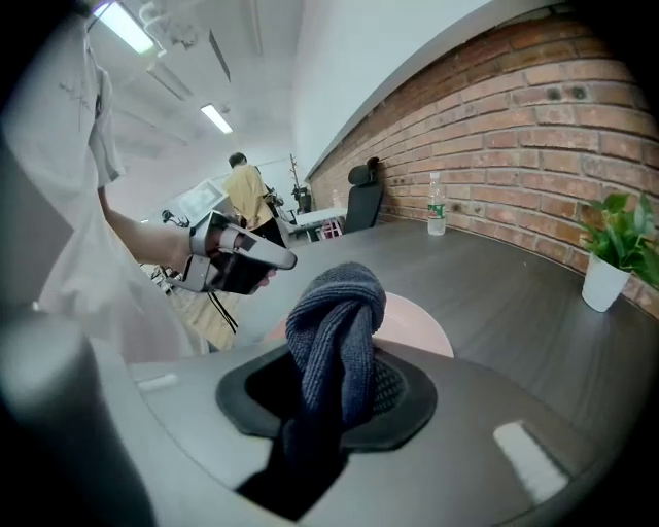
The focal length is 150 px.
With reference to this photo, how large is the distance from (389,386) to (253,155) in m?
4.413

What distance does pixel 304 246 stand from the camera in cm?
70.9

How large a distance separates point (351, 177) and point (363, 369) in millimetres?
1227

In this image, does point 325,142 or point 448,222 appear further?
point 325,142

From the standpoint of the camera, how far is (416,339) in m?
0.178

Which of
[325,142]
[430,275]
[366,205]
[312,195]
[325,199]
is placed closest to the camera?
[430,275]

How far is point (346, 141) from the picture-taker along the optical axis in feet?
4.113

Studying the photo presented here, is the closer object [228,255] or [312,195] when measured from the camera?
[228,255]

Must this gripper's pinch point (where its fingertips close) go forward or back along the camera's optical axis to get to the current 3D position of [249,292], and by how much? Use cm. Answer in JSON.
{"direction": "forward", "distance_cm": 12.3}

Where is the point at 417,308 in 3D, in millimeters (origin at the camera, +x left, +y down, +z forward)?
(-132, 77, 210)

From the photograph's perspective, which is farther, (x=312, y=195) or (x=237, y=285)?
(x=312, y=195)

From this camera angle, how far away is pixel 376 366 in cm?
6.9

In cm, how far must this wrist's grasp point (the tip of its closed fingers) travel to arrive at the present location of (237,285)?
17.6

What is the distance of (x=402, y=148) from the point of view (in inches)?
27.08

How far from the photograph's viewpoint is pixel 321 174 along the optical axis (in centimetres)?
242.1

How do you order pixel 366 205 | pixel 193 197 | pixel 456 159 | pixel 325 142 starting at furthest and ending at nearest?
pixel 325 142 → pixel 366 205 → pixel 456 159 → pixel 193 197

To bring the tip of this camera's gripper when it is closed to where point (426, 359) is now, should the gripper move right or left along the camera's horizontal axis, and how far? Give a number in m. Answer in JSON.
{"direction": "right", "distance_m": 0.054}

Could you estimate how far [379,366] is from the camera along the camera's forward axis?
0.067m

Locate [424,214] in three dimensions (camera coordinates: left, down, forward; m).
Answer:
(-0.477, -0.216, 0.701)

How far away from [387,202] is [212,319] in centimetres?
208.6

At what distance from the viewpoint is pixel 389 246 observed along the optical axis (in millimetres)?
522

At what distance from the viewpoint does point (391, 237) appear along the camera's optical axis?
23.49 inches

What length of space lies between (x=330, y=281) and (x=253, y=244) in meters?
0.145

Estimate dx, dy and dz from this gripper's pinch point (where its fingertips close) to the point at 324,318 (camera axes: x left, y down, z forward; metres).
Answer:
(-0.004, -0.021, -0.028)

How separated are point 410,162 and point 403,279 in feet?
2.239

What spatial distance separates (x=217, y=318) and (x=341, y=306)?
6.541 ft

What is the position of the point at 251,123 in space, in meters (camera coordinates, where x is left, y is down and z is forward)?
(1.840, -3.170, 2.755)
